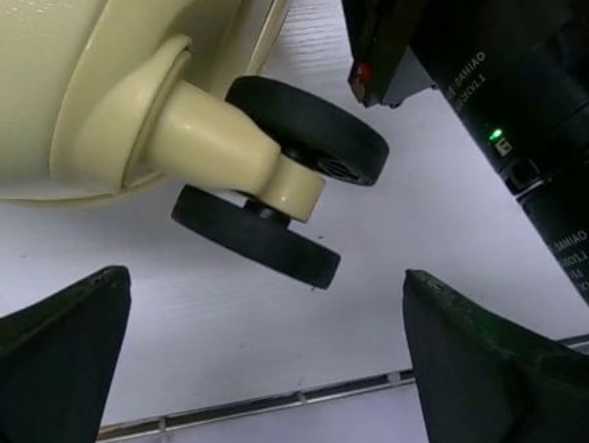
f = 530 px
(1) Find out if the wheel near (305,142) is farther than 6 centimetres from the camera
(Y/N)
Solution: Y
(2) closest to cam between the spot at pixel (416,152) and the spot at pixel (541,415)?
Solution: the spot at pixel (541,415)
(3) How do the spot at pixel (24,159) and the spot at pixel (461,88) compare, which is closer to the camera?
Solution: the spot at pixel (24,159)
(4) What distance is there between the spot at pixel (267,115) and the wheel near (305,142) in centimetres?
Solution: ~1.3 centimetres
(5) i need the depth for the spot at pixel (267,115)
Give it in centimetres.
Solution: ~13.7 centimetres
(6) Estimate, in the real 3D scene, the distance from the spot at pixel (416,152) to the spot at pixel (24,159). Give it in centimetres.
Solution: ~27.9 centimetres
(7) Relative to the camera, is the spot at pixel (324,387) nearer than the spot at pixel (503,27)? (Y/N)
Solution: N
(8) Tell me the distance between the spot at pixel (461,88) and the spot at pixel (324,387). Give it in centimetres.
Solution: ~25.0 centimetres
